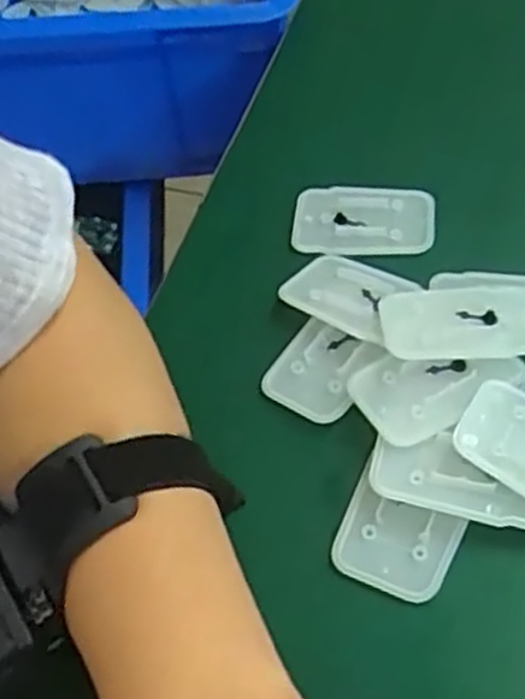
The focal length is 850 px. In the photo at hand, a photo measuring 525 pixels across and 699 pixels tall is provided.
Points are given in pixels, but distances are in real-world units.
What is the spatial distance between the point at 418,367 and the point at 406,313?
0.03 m

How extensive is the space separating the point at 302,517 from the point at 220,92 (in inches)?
13.37

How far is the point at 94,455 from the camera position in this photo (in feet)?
0.94

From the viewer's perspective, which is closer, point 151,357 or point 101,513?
point 101,513

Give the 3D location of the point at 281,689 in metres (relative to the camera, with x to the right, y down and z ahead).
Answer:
(0.006, 0.103, 0.262)

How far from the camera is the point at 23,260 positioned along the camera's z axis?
0.29 metres

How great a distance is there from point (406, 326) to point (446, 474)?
6.8 cm

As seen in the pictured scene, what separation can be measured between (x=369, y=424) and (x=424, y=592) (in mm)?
68

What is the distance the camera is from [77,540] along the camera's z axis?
0.28m

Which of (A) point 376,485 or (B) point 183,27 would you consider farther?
(B) point 183,27

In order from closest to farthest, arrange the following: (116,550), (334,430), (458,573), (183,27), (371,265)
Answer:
1. (116,550)
2. (458,573)
3. (334,430)
4. (371,265)
5. (183,27)

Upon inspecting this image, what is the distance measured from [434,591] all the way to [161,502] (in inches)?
4.23

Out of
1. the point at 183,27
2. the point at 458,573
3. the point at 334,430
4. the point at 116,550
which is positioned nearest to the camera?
the point at 116,550

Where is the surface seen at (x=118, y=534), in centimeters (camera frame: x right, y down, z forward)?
(-4.4, 5.8, 27.2)

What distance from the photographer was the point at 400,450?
0.33 meters

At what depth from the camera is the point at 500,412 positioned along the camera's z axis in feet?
1.09

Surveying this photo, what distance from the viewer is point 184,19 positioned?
0.51m

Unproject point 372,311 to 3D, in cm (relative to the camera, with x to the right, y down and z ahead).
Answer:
(4.9, -1.7, 37.4)

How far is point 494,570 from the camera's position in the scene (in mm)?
310

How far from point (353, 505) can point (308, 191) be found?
0.17m

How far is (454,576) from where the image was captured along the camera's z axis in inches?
12.32

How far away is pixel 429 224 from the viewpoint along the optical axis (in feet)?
1.33

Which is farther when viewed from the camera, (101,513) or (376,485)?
(376,485)
